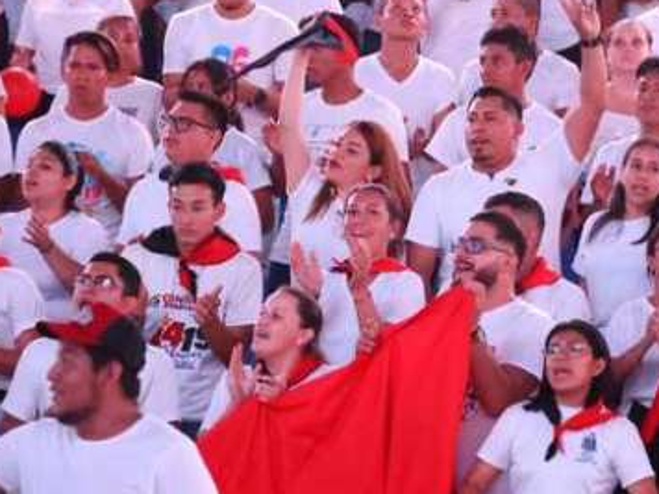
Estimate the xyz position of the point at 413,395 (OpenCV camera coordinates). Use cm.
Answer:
(21, 36, 1353)

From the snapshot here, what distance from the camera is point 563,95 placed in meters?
16.8

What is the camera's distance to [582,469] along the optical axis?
13.2 meters

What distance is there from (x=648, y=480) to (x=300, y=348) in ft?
3.29

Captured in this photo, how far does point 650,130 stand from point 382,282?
1.51 metres

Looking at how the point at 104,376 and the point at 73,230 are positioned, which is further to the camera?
the point at 73,230

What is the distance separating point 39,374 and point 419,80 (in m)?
3.34

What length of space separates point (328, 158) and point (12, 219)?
0.88 meters

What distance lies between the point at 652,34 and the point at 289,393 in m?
3.57

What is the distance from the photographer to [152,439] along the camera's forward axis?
40.2ft

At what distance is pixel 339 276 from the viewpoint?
561 inches

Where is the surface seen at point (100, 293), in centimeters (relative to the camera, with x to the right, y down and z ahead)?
(-58, 12, 1399)

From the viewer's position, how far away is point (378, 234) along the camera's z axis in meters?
14.4

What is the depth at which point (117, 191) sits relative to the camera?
15.5m

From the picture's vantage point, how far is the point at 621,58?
1612 centimetres

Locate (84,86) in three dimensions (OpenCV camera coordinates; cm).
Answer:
(-71, -46, 1593)

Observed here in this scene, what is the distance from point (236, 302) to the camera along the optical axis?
1432 centimetres

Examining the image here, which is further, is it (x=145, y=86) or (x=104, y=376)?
(x=145, y=86)

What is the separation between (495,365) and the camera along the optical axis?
1369cm

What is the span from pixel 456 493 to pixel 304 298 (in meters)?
0.70
